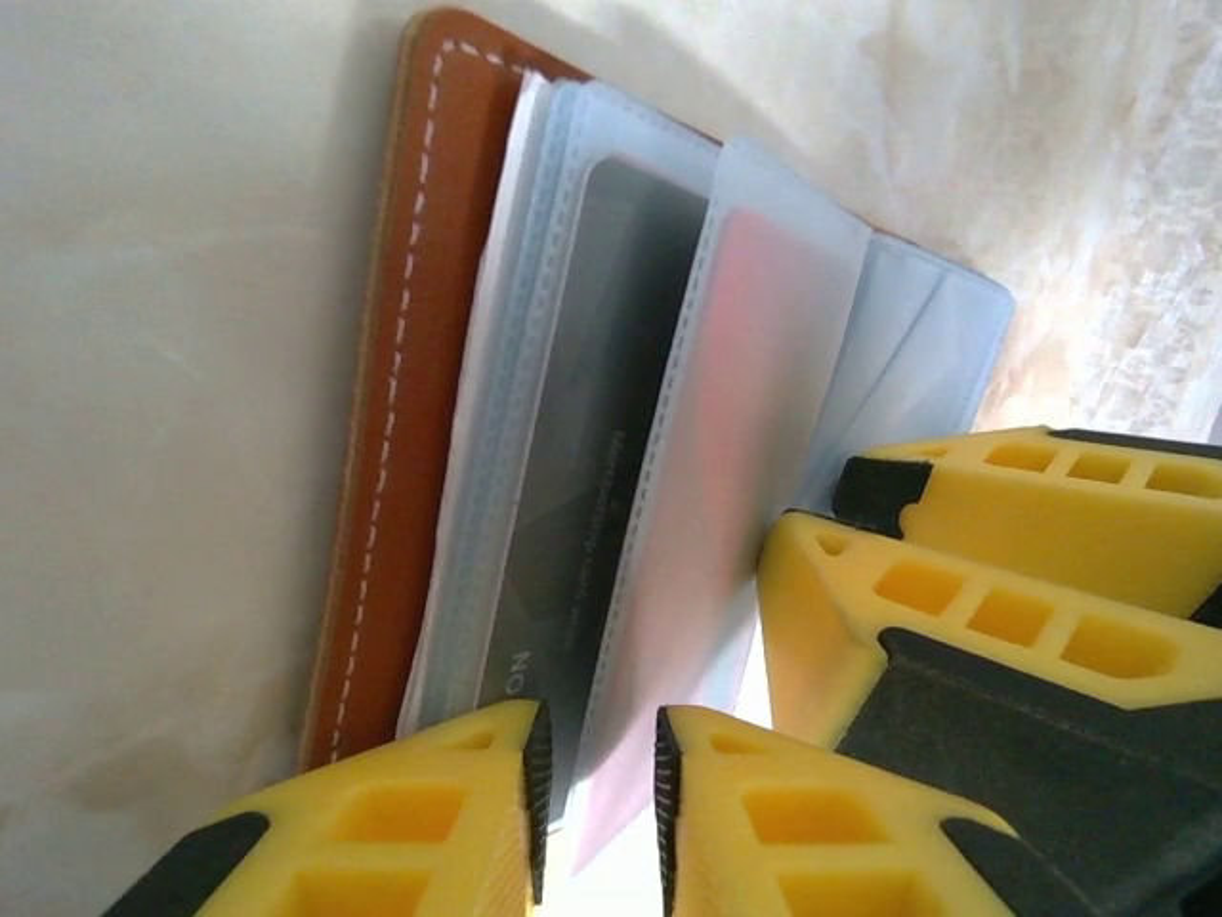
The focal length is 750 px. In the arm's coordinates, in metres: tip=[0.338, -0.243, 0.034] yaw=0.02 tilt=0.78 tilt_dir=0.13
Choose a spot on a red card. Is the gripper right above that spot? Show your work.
Red card: pixel (755, 402)
Where the gripper would land: (584, 724)
Error right in the image: about 0.033 m
Error up in the image: about 0.036 m
Image right, in the arm's axes = (cos(yaw), sin(yaw)) = (cos(0.02), sin(0.02)) = (1.000, 0.020)
Image up, in the arm's axes = (-sin(yaw), cos(yaw)) = (-0.020, 1.000)
Move = error right * image right + error up * image up = 0.033 * (1.000, 0.020) + 0.036 * (-0.020, 1.000) = (0.032, 0.037) m
Goal = tip + move = (0.338, -0.243) + (0.032, 0.037) = (0.370, -0.206) m
Length of the move = sqrt(0.032^2 + 0.037^2) = 0.049 m
Lined up (within 0.02 m)? 0.049 >= 0.02, so no
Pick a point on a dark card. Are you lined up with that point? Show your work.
Dark card: pixel (592, 440)
Where the gripper would land: (584, 724)
Error right in the image: about 0.004 m
Error up in the image: about 0.037 m
Image right, in the arm's axes = (cos(yaw), sin(yaw)) = (cos(0.02), sin(0.02)) = (1.000, 0.020)
Image up, in the arm's axes = (-sin(yaw), cos(yaw)) = (-0.020, 1.000)
Move = error right * image right + error up * image up = 0.004 * (1.000, 0.020) + 0.037 * (-0.020, 1.000) = (0.003, 0.037) m
Goal = tip + move = (0.338, -0.243) + (0.003, 0.037) = (0.341, -0.206) m
Length of the move = sqrt(0.003^2 + 0.037^2) = 0.037 m
Lined up (within 0.02 m)? 0.037 >= 0.02, so no
